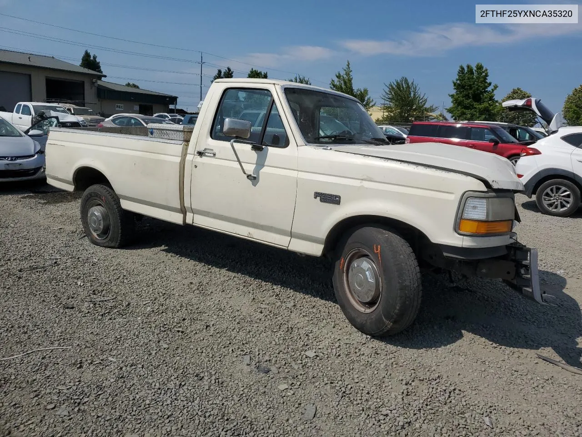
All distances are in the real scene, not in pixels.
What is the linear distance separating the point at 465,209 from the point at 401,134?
21078 mm

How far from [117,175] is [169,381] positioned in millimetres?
3102

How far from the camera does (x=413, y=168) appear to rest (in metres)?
3.47

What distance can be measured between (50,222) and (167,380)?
490 centimetres

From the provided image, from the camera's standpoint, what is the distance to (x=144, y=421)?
8.90 feet

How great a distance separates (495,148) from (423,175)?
1151cm

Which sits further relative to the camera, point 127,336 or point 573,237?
point 573,237

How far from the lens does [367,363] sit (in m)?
3.45

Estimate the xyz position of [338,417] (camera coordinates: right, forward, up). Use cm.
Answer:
(29, 285, -123)

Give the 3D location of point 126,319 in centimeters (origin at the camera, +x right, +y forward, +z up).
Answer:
(-142, 395, -87)

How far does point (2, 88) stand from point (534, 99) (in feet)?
132

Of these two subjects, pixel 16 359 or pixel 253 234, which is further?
pixel 253 234

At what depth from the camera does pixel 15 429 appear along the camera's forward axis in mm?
2605

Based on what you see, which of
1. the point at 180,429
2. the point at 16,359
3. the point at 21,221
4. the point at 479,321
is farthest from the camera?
the point at 21,221

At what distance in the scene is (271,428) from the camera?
2721mm

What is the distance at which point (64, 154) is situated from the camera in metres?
6.05

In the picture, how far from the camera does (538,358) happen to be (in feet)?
11.9

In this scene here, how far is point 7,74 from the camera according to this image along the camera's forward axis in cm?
3784

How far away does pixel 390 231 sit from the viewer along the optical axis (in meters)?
3.66

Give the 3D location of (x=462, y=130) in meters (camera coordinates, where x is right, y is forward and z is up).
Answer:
(5.38, 14.41, 2.76)

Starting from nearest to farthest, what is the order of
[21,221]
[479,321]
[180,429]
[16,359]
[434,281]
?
[180,429]
[16,359]
[479,321]
[434,281]
[21,221]

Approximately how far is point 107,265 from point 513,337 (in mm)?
4234
